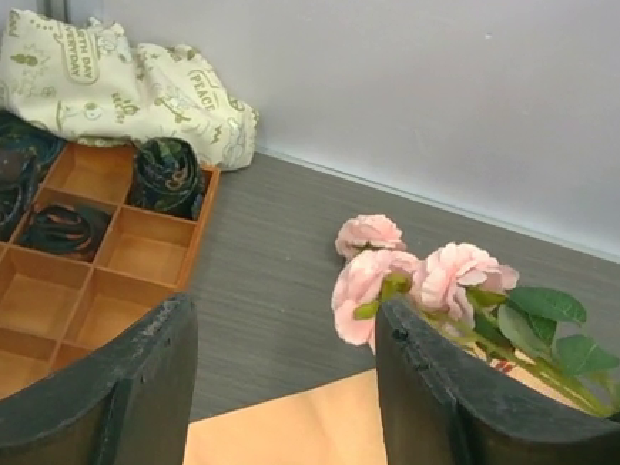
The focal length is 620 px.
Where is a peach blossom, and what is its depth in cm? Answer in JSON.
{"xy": [371, 230], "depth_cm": 66.8}
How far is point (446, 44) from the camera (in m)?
0.68
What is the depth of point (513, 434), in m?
0.06
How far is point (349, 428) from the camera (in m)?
0.58
